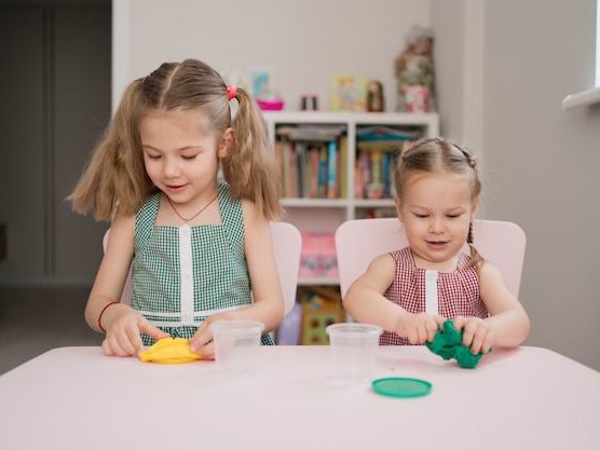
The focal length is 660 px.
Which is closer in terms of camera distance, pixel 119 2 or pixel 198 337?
pixel 198 337

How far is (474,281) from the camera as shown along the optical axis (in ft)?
4.48

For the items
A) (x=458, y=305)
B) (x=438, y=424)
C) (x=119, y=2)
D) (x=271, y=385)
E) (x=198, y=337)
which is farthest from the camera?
(x=119, y=2)

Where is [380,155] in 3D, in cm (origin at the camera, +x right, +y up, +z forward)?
(43, 37, 357)

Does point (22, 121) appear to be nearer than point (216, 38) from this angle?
No

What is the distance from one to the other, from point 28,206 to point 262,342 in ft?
20.4

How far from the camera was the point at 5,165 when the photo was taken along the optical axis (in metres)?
7.03

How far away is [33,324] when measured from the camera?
4672mm

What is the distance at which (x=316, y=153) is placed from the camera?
3.58 m

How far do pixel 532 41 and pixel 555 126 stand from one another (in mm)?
417

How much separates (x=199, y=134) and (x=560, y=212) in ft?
4.45

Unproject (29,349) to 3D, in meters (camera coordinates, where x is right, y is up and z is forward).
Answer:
(-1.55, -0.71, 3.80)

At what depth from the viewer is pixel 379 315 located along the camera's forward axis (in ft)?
3.92

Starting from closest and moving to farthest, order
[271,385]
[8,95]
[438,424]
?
[438,424] → [271,385] → [8,95]

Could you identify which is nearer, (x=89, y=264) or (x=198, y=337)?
(x=198, y=337)

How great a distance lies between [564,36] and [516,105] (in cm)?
50

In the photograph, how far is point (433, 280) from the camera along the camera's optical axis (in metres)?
1.40

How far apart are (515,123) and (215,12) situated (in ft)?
6.23

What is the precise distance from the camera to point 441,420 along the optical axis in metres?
0.69

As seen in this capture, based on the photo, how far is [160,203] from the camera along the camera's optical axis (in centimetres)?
153

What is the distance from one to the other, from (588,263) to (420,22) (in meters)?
2.22

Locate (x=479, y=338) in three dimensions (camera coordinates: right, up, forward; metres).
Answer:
(0.25, -0.16, 0.93)

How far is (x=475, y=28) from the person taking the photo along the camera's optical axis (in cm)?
314
